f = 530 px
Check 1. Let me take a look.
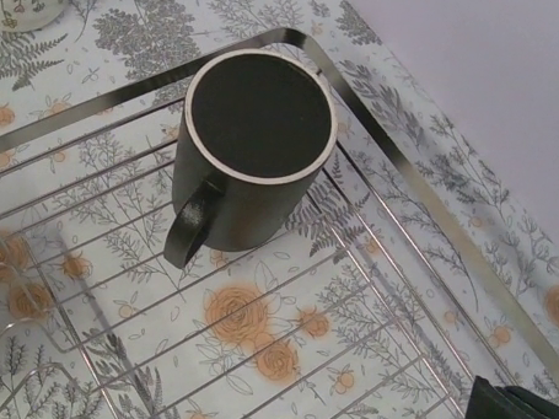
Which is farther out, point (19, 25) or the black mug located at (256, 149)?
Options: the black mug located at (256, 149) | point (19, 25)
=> point (19, 25)
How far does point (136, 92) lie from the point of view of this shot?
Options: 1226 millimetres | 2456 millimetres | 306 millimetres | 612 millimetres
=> 306 millimetres
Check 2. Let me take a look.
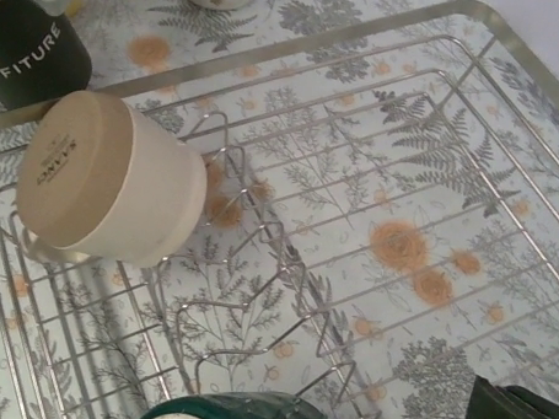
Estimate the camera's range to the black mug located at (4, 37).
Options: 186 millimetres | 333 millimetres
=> 333 millimetres
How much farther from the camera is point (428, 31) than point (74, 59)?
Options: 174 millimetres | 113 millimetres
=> 174 millimetres
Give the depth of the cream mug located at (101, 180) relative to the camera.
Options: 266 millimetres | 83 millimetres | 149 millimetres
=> 266 millimetres
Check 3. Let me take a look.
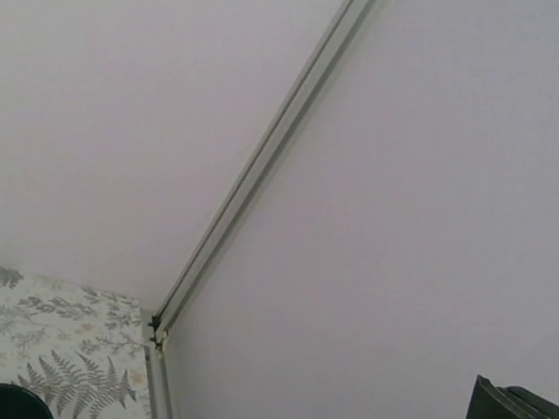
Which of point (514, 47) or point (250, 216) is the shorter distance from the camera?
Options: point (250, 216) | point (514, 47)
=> point (514, 47)
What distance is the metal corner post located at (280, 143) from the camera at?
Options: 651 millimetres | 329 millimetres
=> 651 millimetres
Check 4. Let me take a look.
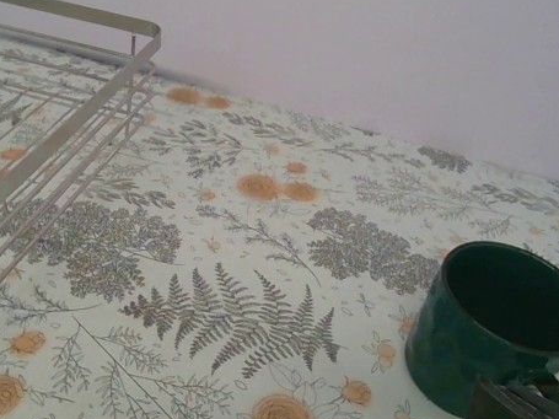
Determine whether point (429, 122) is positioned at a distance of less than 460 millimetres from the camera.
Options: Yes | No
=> No
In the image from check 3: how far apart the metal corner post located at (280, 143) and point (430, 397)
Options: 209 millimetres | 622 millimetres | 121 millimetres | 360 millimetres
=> 360 millimetres
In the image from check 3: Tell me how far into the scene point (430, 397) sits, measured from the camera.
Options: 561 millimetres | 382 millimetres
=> 382 millimetres
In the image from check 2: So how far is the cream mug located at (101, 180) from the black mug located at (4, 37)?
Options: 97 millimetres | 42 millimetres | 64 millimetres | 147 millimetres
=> 147 millimetres
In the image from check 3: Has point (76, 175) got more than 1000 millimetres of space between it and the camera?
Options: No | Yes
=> No
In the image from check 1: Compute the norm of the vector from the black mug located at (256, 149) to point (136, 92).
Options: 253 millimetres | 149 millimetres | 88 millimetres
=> 88 millimetres
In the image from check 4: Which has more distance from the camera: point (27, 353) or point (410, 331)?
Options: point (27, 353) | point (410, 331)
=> point (410, 331)
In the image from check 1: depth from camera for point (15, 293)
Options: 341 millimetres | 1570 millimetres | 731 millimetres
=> 341 millimetres
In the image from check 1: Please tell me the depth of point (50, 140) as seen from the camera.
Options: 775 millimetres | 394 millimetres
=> 394 millimetres
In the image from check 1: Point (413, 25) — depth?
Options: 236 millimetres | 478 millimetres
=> 478 millimetres
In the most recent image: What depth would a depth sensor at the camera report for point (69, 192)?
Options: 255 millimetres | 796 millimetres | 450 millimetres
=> 450 millimetres
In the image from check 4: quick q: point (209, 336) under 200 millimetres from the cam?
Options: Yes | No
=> No
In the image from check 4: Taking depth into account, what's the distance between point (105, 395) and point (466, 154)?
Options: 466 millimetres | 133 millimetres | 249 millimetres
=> 466 millimetres
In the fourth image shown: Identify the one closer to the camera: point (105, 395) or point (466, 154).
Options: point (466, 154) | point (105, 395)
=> point (105, 395)
